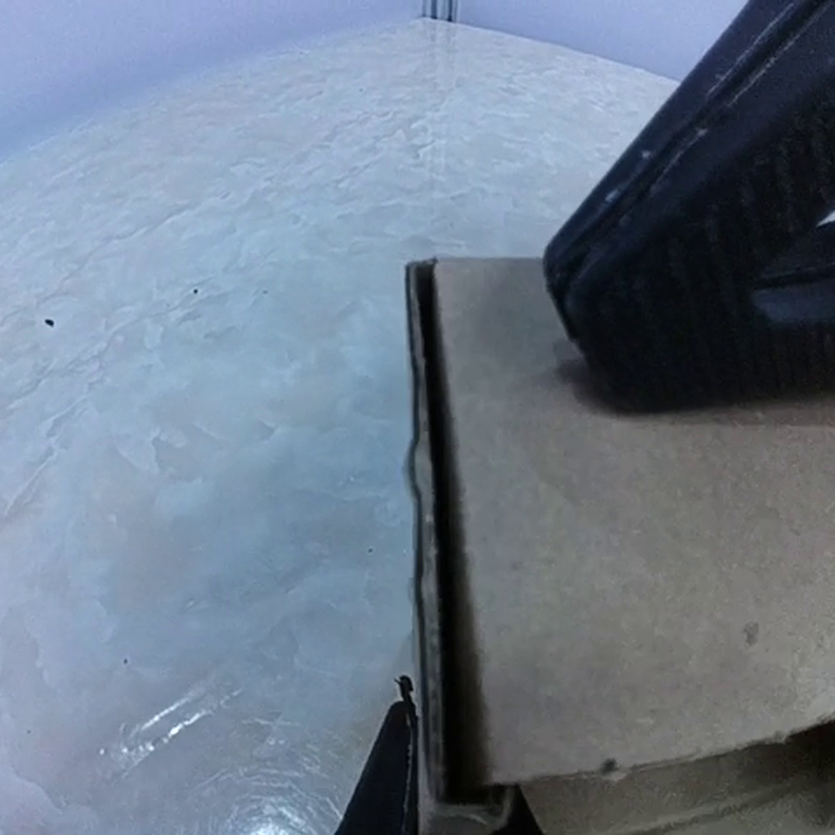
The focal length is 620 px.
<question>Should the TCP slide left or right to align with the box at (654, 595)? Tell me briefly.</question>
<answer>From what I can see, right.</answer>
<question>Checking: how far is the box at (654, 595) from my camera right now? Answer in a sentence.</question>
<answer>The camera is 4.6 cm from the box at (654, 595).</answer>
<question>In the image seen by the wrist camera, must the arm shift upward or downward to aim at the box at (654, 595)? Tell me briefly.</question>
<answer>Should be up.</answer>
